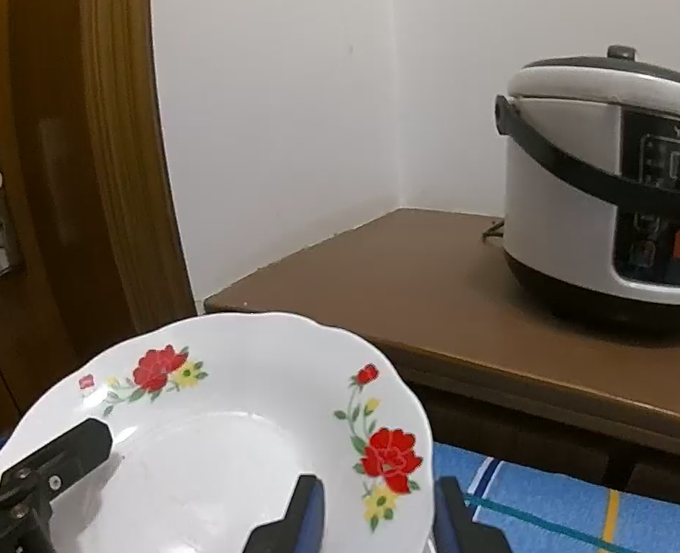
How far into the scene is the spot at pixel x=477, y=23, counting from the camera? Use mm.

Its depth is about 535mm.

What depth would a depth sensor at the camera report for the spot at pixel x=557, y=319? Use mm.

309mm.

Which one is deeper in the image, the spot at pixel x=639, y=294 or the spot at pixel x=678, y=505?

Probably the spot at pixel x=639, y=294.

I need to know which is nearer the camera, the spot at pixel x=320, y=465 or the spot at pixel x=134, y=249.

The spot at pixel x=320, y=465 is closer.

